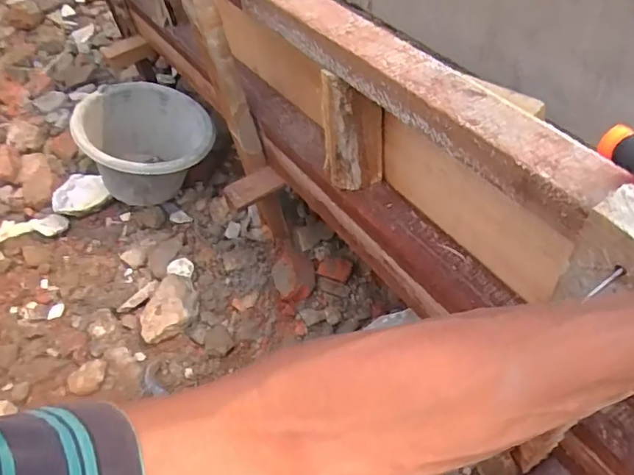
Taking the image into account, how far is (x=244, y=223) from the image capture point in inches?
42.62

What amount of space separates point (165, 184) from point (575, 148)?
78.5 centimetres

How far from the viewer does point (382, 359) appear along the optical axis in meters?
0.24

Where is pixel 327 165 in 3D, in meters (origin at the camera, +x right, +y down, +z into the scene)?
(0.014, -0.093, 0.711)

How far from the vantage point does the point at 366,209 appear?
686mm

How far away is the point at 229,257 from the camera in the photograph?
40.27 inches

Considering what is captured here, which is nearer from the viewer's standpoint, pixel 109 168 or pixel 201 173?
pixel 109 168

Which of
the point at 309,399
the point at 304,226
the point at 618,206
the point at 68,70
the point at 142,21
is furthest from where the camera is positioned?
the point at 68,70

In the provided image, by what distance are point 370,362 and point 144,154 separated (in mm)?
1031

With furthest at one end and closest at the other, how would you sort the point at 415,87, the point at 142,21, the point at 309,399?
1. the point at 142,21
2. the point at 415,87
3. the point at 309,399

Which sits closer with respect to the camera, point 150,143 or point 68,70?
point 150,143

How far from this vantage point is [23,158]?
4.290 ft

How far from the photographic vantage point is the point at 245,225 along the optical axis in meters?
1.08

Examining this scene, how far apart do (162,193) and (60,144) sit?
447 millimetres

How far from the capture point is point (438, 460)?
9.65 inches

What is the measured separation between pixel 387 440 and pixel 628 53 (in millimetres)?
613

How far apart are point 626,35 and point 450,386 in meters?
0.59

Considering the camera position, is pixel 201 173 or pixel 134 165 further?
pixel 201 173

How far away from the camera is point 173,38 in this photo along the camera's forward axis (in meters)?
1.11

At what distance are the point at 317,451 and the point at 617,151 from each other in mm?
273

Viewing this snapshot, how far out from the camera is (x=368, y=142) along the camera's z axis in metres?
0.66

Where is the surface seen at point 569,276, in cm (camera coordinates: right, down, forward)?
(16.6, 2.6, 36.1)

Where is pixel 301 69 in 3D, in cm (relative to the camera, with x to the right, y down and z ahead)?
(-3.1, -32.8, 107.4)
